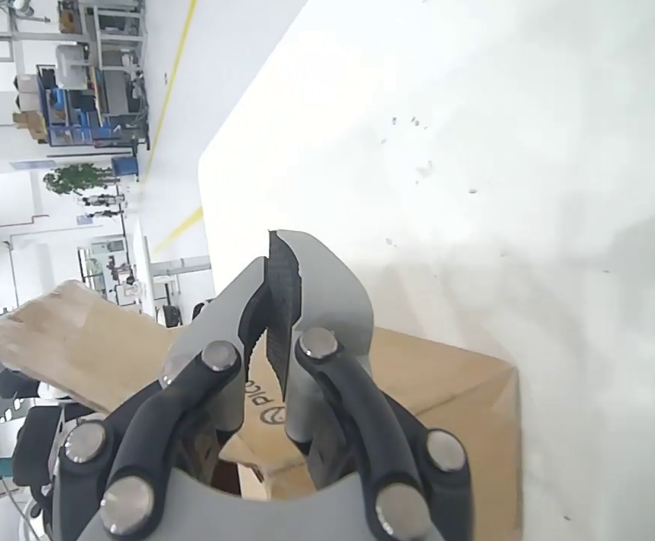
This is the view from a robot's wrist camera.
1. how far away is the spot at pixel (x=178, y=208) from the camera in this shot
I'd say 151.4 in.
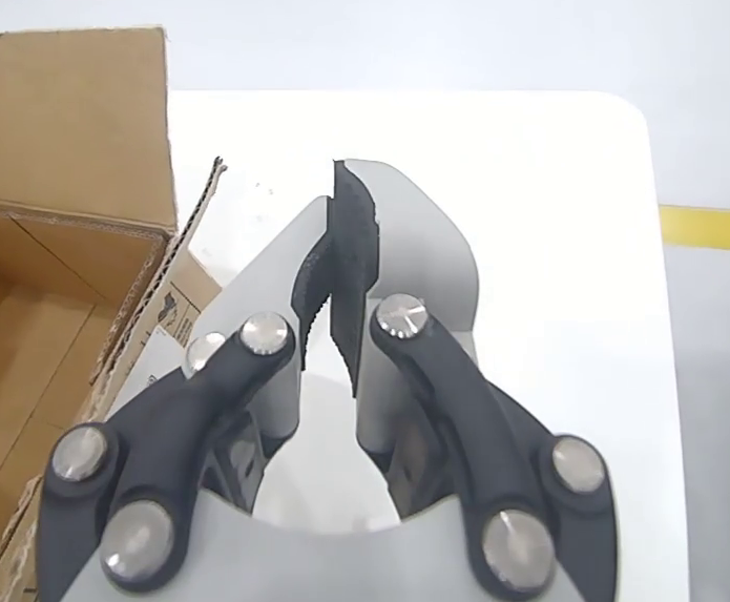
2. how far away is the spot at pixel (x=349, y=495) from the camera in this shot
I'd say 14.9 in.
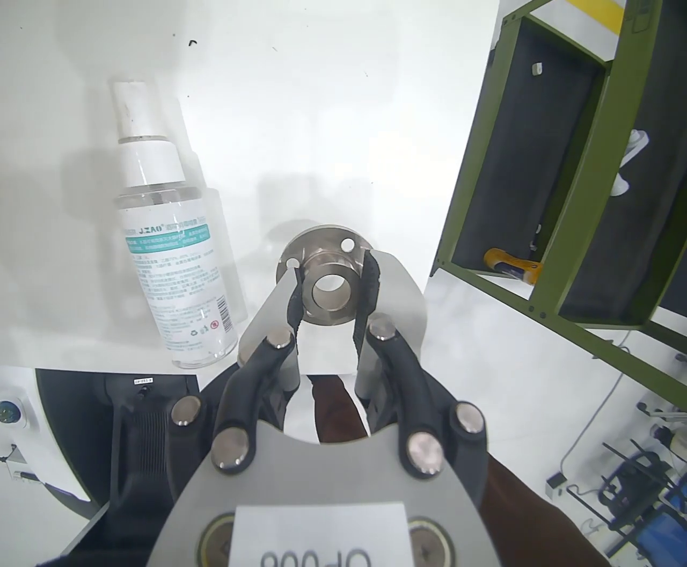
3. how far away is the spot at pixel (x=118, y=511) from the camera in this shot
I'd say 20.5 in.
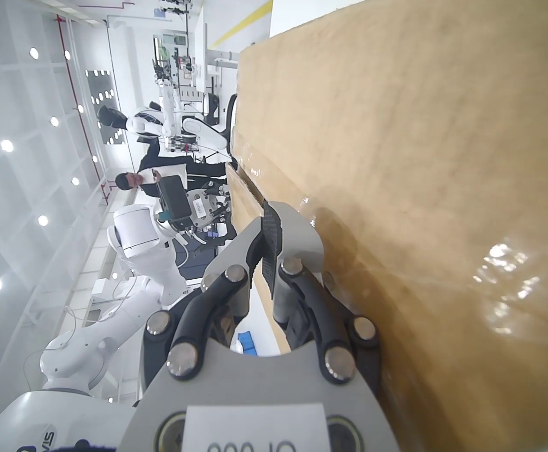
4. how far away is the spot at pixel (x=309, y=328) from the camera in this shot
I'd say 2.9 in.
